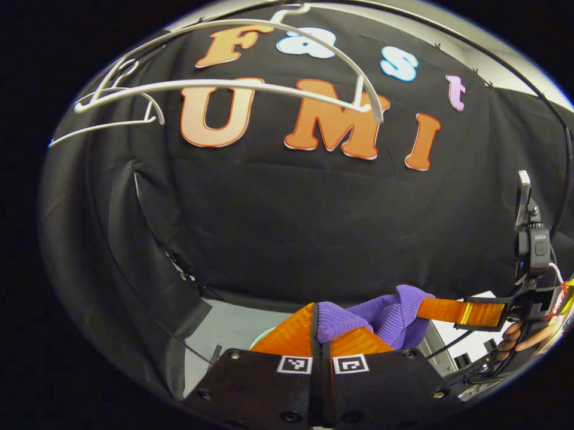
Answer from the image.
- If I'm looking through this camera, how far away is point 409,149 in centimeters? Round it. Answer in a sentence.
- Its depth is about 57 centimetres.
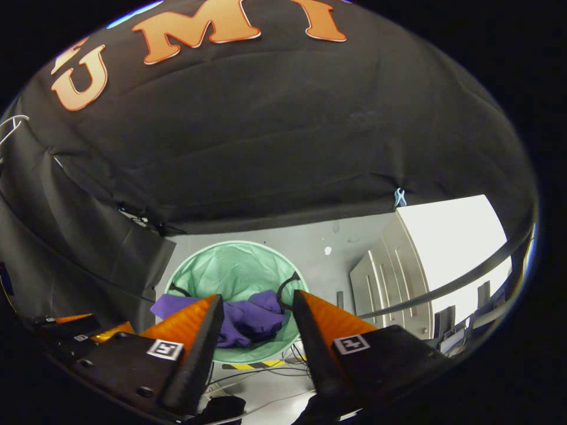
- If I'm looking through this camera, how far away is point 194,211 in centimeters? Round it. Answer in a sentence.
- Its depth is about 88 centimetres.
